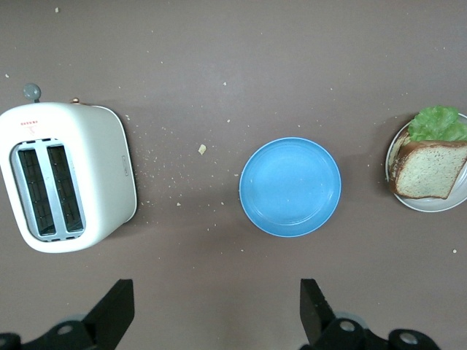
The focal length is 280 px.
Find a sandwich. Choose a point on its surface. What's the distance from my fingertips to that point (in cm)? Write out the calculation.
Where the fingertips would meet: pixel (218, 284), depth ≈ 16.4 cm
Sandwich: pixel (427, 158), depth ≈ 49.0 cm
Forward = object depth − fingertip depth = 49.0 − 16.4 = 32.6 cm
Right of the fingertips ≈ 34.5 cm
Down from the fingertips ≈ -9.6 cm
Total distance = √(forward² + right² + down²) = √(32.6² + 34.5² + (-9.6)²) = 48.4 cm
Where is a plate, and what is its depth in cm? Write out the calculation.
Pixel: (289, 189)
Opposite edges: (239, 187), (341, 187)
Span in the image = 341 − 239 = 102 px
Real span ≈ 19.8 cm
Distance from the camera = focal length × real span / span in the image = 280 × 19.8 / 102 = 54.4 cm
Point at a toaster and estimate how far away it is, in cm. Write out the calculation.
Pixel: (66, 163)
Opposite edges: (52, 102), (84, 247)
Span in the image = √((84 − 52)² + (247 − 102)²) = 148 px
Real span ≈ 21.2 cm
Distance from the camera = focal length × real span / span in the image = 280 × 21.2 / 148 = 40.1 cm
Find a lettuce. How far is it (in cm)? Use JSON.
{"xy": [436, 123], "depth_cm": 51.4}
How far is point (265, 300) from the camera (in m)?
0.61
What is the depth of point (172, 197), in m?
0.57
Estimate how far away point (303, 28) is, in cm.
52.0
